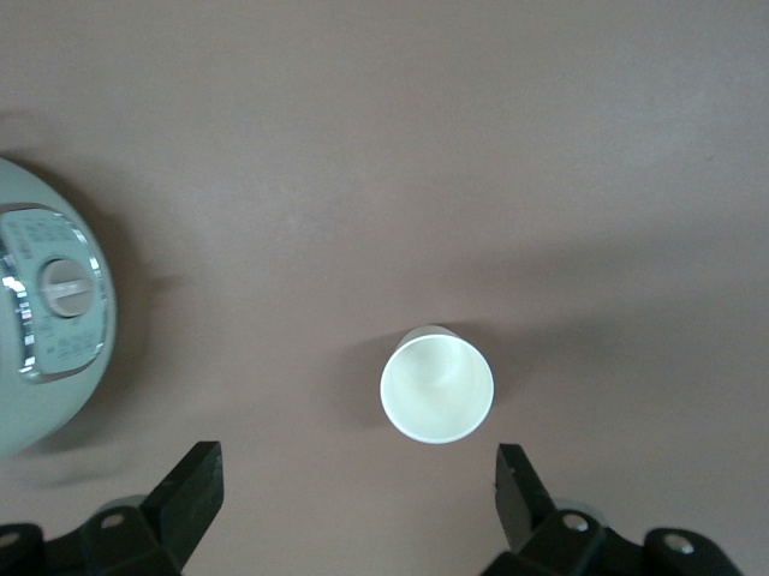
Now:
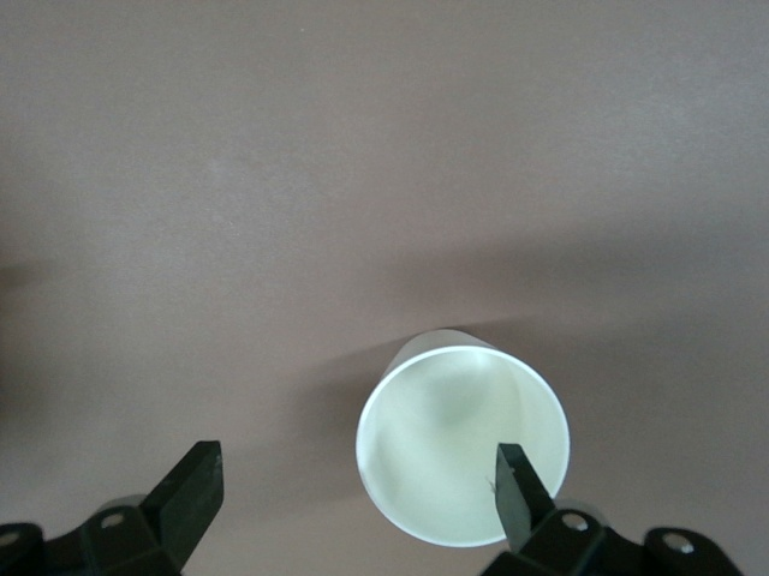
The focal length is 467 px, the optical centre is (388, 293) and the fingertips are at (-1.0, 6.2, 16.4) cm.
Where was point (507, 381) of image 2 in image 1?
[468, 363]
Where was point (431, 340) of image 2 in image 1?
[423, 331]
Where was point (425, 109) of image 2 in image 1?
[425, 188]
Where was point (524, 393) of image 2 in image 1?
[476, 372]
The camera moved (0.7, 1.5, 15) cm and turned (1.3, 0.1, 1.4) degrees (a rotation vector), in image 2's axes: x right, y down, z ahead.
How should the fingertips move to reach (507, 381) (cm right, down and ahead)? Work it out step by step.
In image 1: (468, 363)
Lens distortion: small
With the camera's turn undone = (468, 363) rotated by (-1.3, -0.1, -1.4) degrees = (469, 372)
Shift in x = 469 - 507 = -38 px
Pixels from centre = 469 - 388 = 81 px
Depth = (focal length * move right - pixels from centre * move ahead) / shift = (467 * 0.7 - 81 * 15) / (-38) = (326.9 - 1215) / (-38) = -888.1 / (-38) = 23.4 cm
Right of the camera = (x - centre x) * depth / focal length = (507 - 388) * 23.4 / 467 = 6.0 cm
Down from the camera = (y - centre y) * depth / focal length = (381 - 293) * 23.4 / 467 = 4.4 cm
Offset = (right, down, depth) - fingertips = (6.0, 4.4, 23.4) - (-1.0, 6.2, 16.4) = (7.0, -1.8, 7.0) cm
If I closed now, would that point be between the fingertips? no
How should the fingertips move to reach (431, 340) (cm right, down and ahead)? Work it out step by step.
In image 1: (423, 331)
Lens distortion: small
With the camera's turn undone = (423, 331) rotated by (-1.3, -0.1, -1.4) degrees = (423, 341)
Shift in x = 423 - 431 = -8 px, too small to triangulate
Depth ≈ 20.5 cm
Right of the camera = (x - centre x) * depth / focal length = (431 - 388) * 20.5 / 467 = 1.9 cm
Down from the camera = (y - centre y) * depth / focal length = (340 - 293) * 20.5 / 467 = 2.1 cm
Offset = (right, down, depth) - fingertips = (1.9, 2.1, 20.5) - (-1.0, 6.2, 16.4) = (2.9, -4.1, 4.1) cm
If I closed now, would that point be between the fingertips? no
